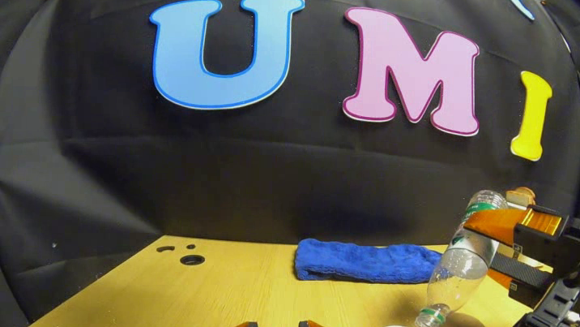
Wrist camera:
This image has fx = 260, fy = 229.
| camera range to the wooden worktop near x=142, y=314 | 0.271 m |
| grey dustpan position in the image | Can't see any grey dustpan |
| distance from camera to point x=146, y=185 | 0.546 m |
